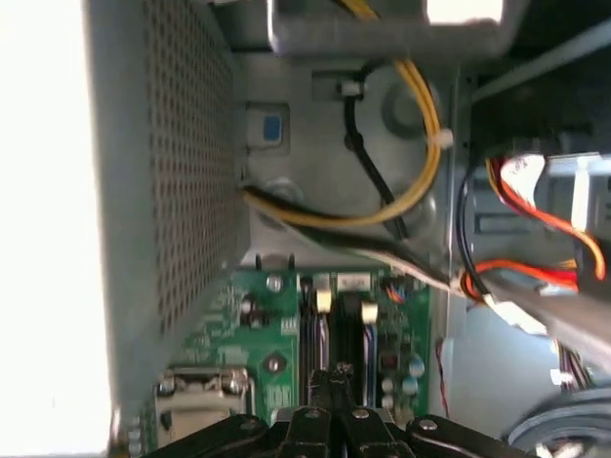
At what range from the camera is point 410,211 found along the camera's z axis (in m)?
0.204

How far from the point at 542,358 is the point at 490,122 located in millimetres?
143

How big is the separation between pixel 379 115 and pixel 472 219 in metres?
0.072

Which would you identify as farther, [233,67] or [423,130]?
[423,130]

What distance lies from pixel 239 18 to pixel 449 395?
226 mm

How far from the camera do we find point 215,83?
0.404 ft

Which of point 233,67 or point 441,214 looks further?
point 441,214

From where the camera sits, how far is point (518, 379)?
22.3cm

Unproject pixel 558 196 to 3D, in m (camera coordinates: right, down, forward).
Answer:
(0.131, -0.017, 0.198)

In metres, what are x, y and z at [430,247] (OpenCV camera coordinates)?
(0.067, 0.010, 0.205)

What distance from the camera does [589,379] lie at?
154 millimetres

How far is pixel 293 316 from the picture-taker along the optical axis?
0.646 ft

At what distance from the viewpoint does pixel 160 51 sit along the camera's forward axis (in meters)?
0.071

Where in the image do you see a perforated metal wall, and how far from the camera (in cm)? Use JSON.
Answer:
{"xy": [180, 161], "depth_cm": 8.3}

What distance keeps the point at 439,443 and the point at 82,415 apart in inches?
2.98

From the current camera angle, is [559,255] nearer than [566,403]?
No

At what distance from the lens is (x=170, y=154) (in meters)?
0.077

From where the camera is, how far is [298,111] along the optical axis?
0.195 metres
